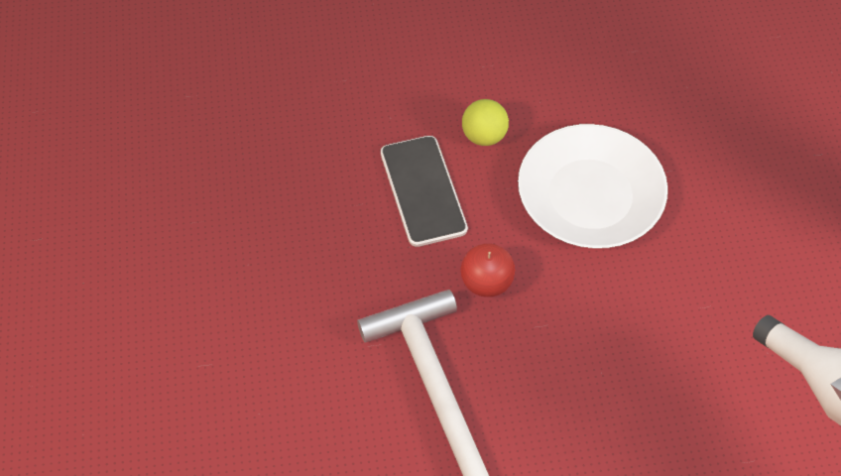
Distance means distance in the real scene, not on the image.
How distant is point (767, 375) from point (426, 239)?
16.30 inches

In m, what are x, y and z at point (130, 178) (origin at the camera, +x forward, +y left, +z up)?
(1.586, 0.352, 0.072)

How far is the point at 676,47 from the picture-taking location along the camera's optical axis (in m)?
1.698

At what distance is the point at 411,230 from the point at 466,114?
0.162 meters

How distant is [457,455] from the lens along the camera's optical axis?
4.529 feet

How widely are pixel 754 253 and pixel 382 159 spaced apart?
45.7 cm

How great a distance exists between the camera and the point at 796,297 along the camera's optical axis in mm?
1504

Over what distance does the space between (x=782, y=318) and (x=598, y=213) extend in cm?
24.4

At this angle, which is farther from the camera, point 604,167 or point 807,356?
point 604,167

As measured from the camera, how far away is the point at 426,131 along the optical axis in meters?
1.626

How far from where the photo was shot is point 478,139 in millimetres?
1582

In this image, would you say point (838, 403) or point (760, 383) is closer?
point (838, 403)

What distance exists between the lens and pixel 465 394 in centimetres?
143.9

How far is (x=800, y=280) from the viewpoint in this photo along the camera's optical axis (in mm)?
1516

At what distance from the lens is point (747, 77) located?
5.486 ft

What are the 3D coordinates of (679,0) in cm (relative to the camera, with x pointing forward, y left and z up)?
(174.0, -34.5, 31.6)

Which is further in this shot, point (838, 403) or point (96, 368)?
point (96, 368)
